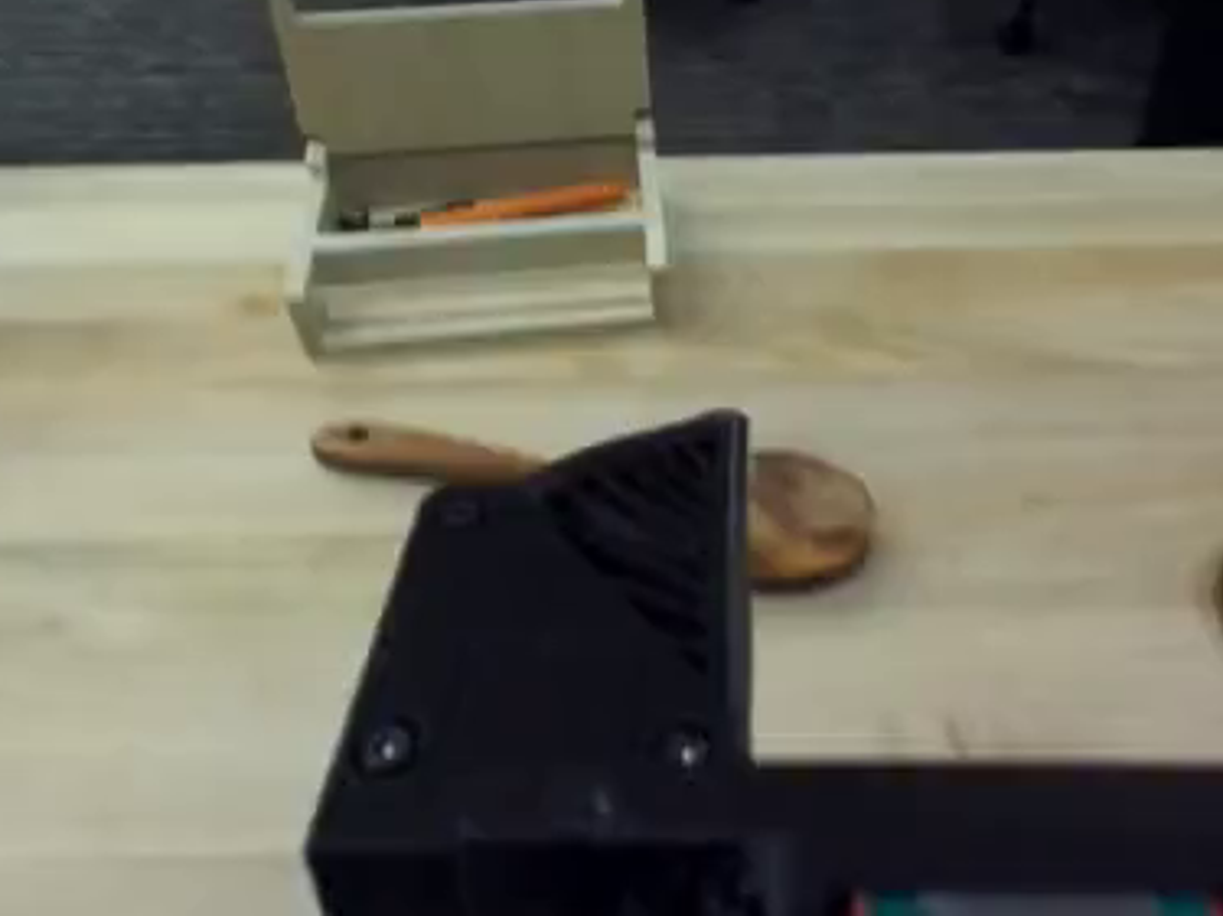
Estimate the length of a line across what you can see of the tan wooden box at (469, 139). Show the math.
True size ≈ 18.4 cm
Edge pixels: (307, 150), (649, 127)
Size in the image = √((649 − 307)² + (150 − 127)²) = 343 px
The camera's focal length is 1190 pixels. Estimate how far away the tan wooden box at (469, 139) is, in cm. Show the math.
Depth = focal length × true size / size in the image = 1190 × 18.4 / 343 = 63.8 cm
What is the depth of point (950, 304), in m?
0.596
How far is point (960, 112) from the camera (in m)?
2.074
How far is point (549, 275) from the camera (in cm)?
61.5
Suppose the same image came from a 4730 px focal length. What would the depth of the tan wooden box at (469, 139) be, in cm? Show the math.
Depth = focal length × true size / size in the image = 4730 × 18.4 / 343 = 253.7 cm
